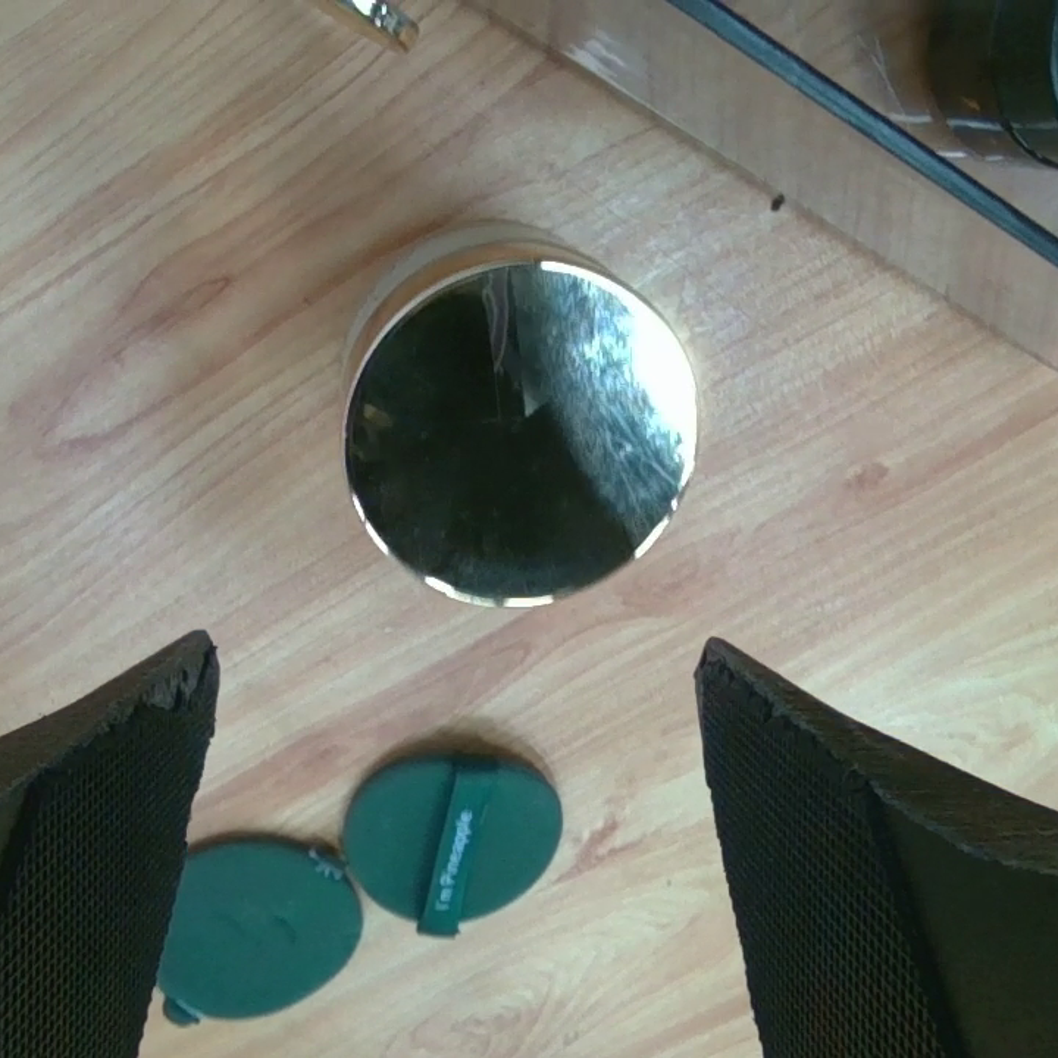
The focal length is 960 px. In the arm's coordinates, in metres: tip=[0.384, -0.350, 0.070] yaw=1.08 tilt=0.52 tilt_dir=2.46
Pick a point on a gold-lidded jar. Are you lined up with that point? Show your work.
Gold-lidded jar: at (522, 419)
Going straight down, the gripper lands at: (429, 535)
Error right in the picture ≈ 0.009 m
Error up in the picture ≈ 0.038 m
Picture right, in the arm's axes = (cos(yaw), sin(yaw)) = (cos(1.08), sin(1.08)) = (0.471, 0.882)
Picture up, in the arm's axes = (-sin(yaw), cos(yaw)) = (-0.882, 0.471)
Move = error right * picture right + error up * picture up = 0.009 * (0.471, 0.882) + 0.038 * (-0.882, 0.471) = (-0.029, 0.026) m
Target = tip + move = (0.384, -0.350) + (-0.029, 0.026) = (0.355, -0.324) m
Length of the move = sqrt((-0.029)^2 + 0.026^2) = 0.039 m
Lined up (within 0.02 m)? 0.039 >= 0.02, so no
